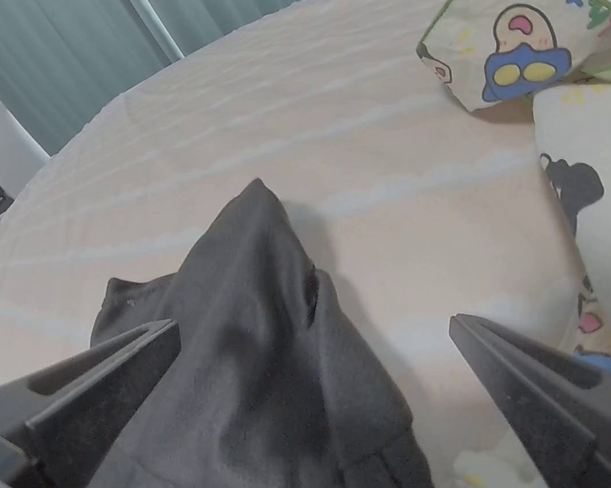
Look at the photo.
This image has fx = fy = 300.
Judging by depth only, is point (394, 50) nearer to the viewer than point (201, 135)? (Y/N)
Y
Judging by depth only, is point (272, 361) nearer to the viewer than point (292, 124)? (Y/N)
Y
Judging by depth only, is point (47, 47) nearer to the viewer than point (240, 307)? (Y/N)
N
